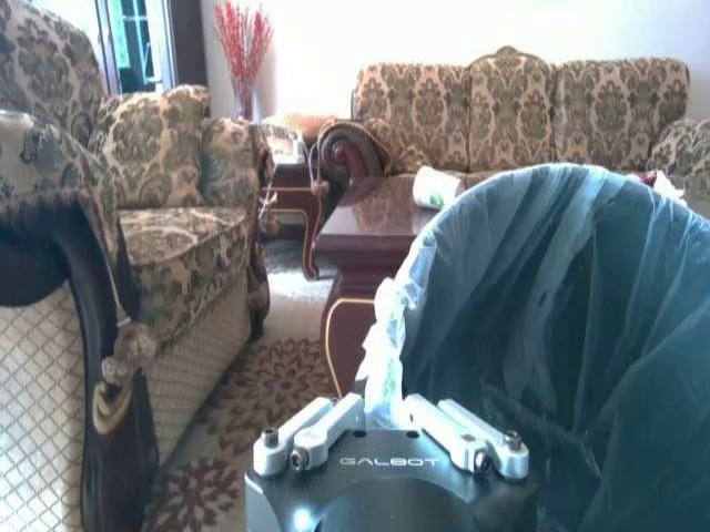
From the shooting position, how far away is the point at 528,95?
2251 millimetres

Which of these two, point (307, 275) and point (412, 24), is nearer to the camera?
point (307, 275)

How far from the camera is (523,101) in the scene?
225.4 cm

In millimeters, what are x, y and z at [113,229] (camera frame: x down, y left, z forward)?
(-54, 457, 672)

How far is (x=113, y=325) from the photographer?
2.198ft

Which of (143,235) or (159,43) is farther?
(159,43)

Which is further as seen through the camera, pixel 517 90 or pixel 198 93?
pixel 517 90

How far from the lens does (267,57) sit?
8.628ft

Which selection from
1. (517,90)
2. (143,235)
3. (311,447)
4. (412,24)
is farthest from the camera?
(412,24)

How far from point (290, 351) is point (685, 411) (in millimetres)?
1319

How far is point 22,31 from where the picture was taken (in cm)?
114.8

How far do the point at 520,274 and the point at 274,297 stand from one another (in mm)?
1743

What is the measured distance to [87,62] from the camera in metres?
1.366

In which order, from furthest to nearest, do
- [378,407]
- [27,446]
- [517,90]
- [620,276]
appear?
[517,90] → [27,446] → [620,276] → [378,407]

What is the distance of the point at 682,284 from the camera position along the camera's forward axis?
0.206 meters

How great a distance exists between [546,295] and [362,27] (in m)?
2.640

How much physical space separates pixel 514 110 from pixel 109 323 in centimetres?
230.3

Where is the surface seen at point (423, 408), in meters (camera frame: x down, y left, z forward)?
(0.041, -0.026, 0.141)

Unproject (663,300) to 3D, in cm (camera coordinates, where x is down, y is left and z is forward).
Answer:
(1.5, -18.2, 21.3)

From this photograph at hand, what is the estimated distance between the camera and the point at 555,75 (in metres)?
2.258

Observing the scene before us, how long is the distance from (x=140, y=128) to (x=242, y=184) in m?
0.363

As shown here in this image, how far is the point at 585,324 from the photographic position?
0.767ft

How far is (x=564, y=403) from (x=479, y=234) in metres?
0.119
